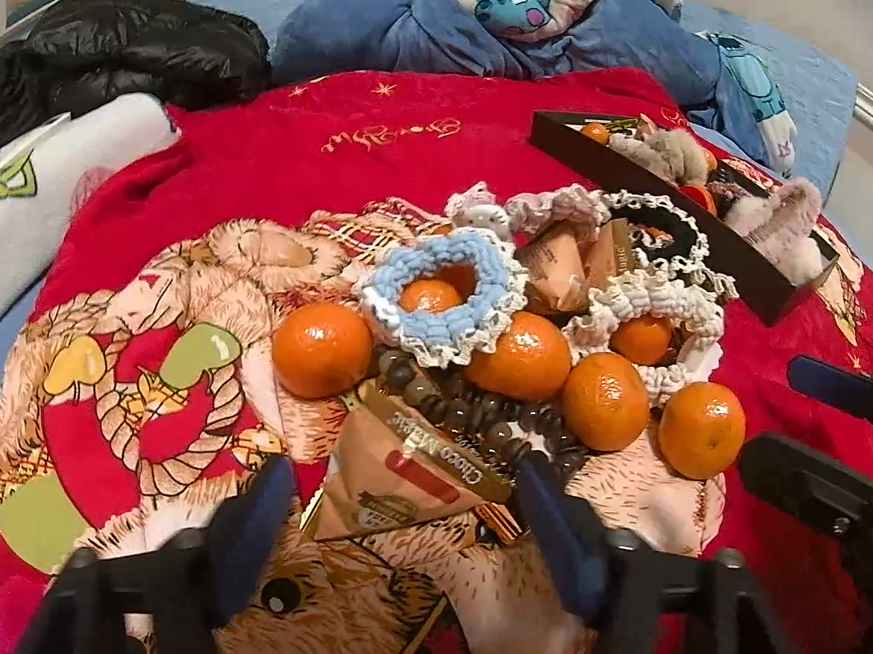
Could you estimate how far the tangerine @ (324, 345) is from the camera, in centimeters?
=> 14.1 cm
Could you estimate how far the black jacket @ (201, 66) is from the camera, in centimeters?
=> 41.6 cm
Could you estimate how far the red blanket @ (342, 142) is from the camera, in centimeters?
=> 35.2 cm
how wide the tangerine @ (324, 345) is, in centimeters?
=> 3.8 cm
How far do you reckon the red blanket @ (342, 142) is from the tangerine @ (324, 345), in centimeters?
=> 29.6 cm
